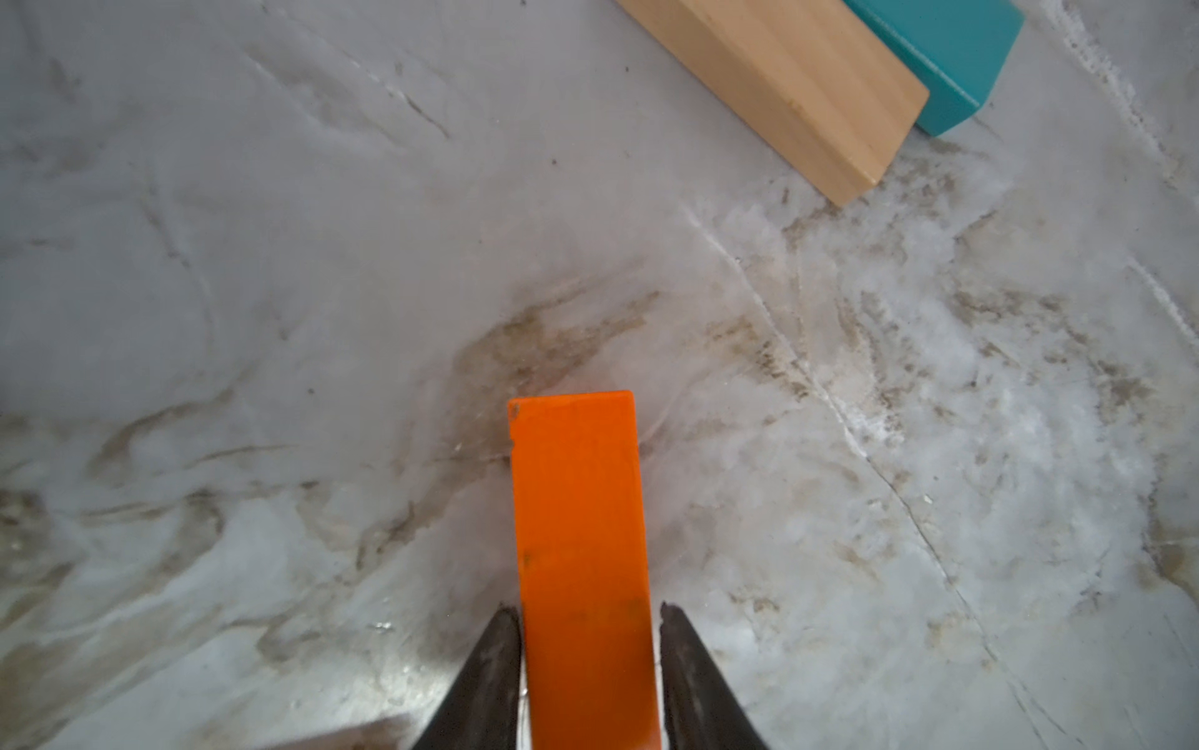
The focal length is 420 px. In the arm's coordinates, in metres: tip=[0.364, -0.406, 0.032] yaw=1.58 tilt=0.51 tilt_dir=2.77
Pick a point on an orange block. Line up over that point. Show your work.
Orange block: pixel (581, 631)
Going straight down, the gripper lands at: (593, 628)
Error right in the picture ≈ -0.004 m
Error up in the picture ≈ 0.004 m
Picture right, in the arm's axes = (cos(yaw), sin(yaw)) = (cos(1.58), sin(1.58)) = (-0.009, 1.000)
Picture up, in the arm's axes = (-sin(yaw), cos(yaw)) = (-1.000, -0.009)
Move = error right × picture right + error up × picture up = -0.004 × (-0.009, 1.000) + 0.004 × (-1.000, -0.009) = (-0.004, -0.004) m
Target = tip + move = (0.364, -0.406) + (-0.004, -0.004) = (0.360, -0.410) m
Distance to move = √((-0.004)² + (-0.004)²) = 0.006 m
Lined up before moving (within 0.02 m)? 0.006 < 0.02, so yes
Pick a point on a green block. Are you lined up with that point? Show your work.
Green block: pixel (951, 40)
Going straight down, the gripper lands at: (593, 628)
Error right in the picture ≈ 0.096 m
Error up in the picture ≈ 0.137 m
Picture right, in the arm's axes = (cos(yaw), sin(yaw)) = (cos(1.58), sin(1.58)) = (-0.009, 1.000)
Picture up, in the arm's axes = (-sin(yaw), cos(yaw)) = (-1.000, -0.009)
Move = error right × picture right + error up × picture up = 0.096 × (-0.009, 1.000) + 0.137 × (-1.000, -0.009) = (-0.138, 0.095) m
Target = tip + move = (0.364, -0.406) + (-0.138, 0.095) = (0.226, -0.311) m
Distance to move = √((-0.138)² + 0.095²) = 0.168 m
Lined up (within 0.02 m)? 0.168 ≥ 0.02, so no
